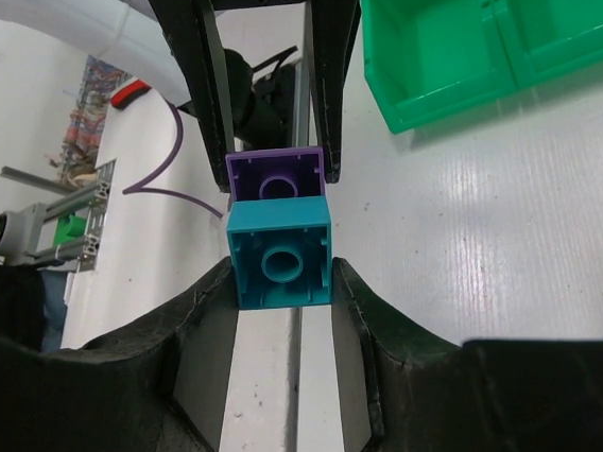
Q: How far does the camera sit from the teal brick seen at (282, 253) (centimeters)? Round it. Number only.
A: 14
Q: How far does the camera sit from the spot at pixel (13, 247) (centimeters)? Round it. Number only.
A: 96
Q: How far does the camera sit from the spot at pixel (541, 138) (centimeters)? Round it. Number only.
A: 36
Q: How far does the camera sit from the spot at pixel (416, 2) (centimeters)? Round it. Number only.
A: 47
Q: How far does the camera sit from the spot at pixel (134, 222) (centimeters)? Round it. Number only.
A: 77
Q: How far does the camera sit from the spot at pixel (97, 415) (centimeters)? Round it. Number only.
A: 5
